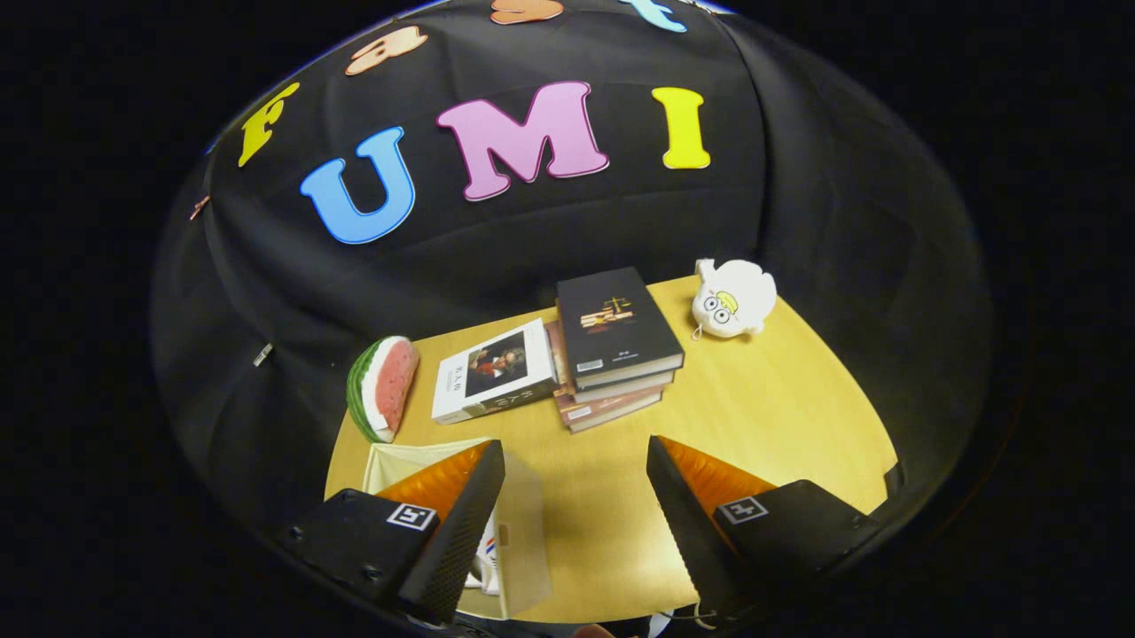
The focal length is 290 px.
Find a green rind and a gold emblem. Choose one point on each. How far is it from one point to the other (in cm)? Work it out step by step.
Green rind: pixel (355, 386), depth ~ 46.9 cm
Gold emblem: pixel (608, 317), depth ~ 48.3 cm
Offset in the image plane ~ 54.0 cm
Depth offset = 48.3 - 46.9 = 1.4 cm
Straight-line distance = sqrt(offset in the image plane**2 + depth offset**2) = sqrt(54.0**2 + 1.4**2) = 54.0 cm
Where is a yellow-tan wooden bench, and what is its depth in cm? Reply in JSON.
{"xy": [762, 417], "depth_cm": 38.4}
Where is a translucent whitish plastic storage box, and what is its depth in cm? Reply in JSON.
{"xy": [522, 523], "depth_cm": 27.6}
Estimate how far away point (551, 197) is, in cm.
63.1
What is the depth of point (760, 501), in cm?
6.5
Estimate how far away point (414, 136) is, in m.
0.432
